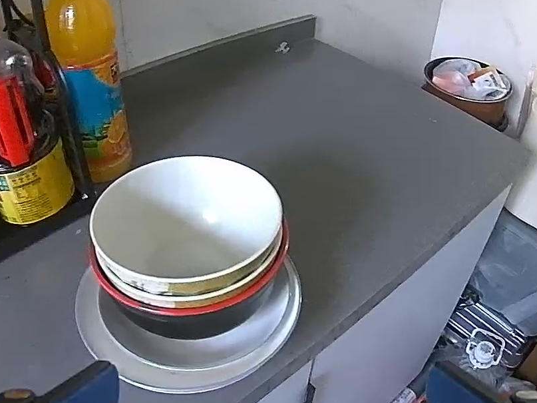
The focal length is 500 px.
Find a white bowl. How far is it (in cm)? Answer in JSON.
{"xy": [185, 226], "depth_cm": 45.7}
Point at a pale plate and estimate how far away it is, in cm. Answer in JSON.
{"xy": [188, 373], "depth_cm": 39.3}
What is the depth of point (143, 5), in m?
0.677
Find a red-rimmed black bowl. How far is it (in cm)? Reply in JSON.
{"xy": [203, 322], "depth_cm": 37.8}
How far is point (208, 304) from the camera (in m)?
0.362
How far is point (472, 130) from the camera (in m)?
0.746
